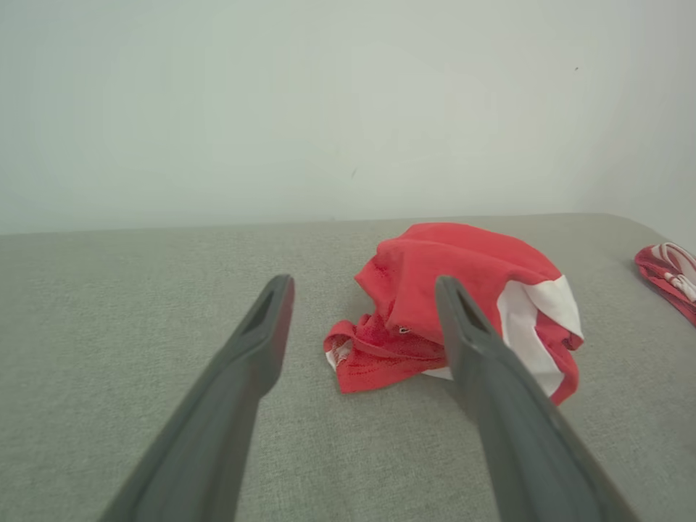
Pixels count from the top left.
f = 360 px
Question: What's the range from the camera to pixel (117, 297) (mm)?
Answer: Approximately 283 millimeters

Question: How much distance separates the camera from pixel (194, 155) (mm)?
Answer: Approximately 515 millimeters

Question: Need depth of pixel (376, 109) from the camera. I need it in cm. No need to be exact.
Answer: Approximately 55 centimeters

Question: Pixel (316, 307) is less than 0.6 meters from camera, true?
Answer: Yep

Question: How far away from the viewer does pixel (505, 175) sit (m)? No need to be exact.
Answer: Approximately 0.70 meters

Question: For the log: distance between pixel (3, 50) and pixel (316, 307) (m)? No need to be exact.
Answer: Approximately 0.48 meters

